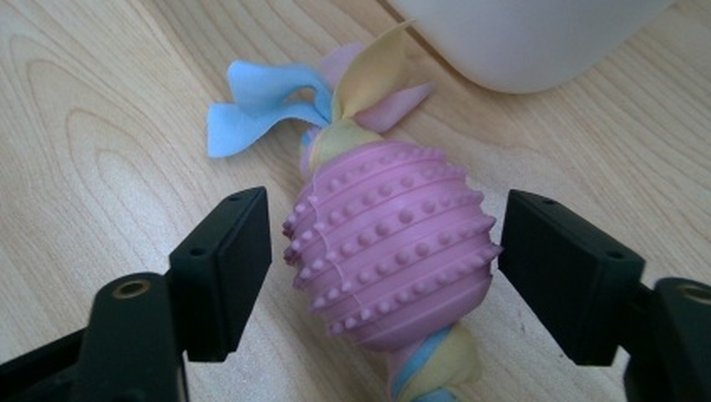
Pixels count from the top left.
What's the depth of the spot at (547, 111) in this frame? about 0.146 m
How far does the camera sit from the spot at (416, 54)? about 0.151 m
Need depth of the spot at (366, 319) from the camera. about 0.074 m
